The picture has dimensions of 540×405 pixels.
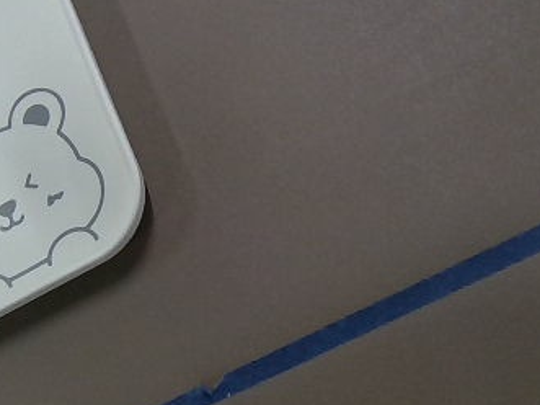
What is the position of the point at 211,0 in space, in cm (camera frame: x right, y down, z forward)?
(-2.9, -9.6, 37.1)

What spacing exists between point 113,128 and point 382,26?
0.13 m

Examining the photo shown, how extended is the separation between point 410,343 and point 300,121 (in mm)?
109

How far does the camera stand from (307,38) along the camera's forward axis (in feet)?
1.16

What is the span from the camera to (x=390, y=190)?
324mm

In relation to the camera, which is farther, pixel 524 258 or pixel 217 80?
pixel 217 80

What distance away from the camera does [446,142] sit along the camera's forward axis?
1.062 ft

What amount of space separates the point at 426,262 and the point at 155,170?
0.432 ft

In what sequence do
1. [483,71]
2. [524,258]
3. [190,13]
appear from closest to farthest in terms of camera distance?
1. [524,258]
2. [483,71]
3. [190,13]

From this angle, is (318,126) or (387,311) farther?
(318,126)

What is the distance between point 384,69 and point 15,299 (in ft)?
0.65

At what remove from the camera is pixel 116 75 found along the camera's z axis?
1.227 feet

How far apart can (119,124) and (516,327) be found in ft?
0.64

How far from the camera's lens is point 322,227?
1.076 feet

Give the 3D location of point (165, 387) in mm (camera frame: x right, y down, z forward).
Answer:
(-46, 82, 327)

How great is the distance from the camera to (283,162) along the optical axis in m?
0.34

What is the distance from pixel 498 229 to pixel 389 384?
3.00 inches

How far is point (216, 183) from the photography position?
0.35 m

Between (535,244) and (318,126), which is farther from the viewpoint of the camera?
(318,126)

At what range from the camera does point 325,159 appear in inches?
13.20

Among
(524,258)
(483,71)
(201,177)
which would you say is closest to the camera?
(524,258)

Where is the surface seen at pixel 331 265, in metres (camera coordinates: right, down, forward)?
(0.026, 0.027, 0.323)

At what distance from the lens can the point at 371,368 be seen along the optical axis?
0.31 m
